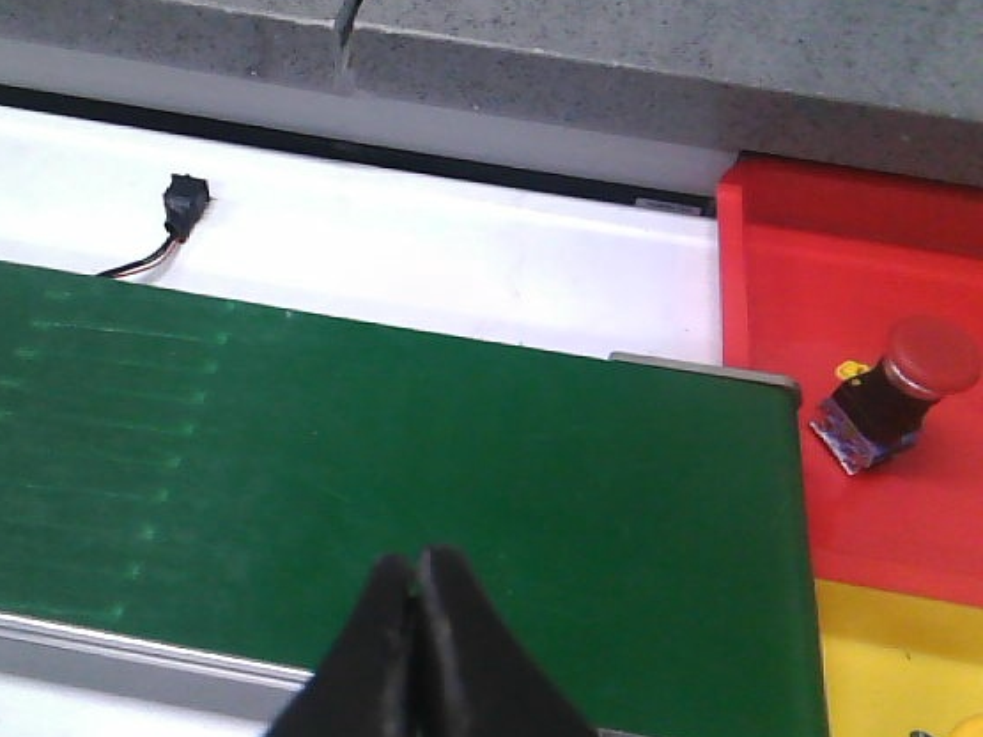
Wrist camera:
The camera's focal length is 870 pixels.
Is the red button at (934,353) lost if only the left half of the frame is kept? yes
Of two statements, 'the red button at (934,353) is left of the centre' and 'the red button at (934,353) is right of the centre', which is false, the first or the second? the first
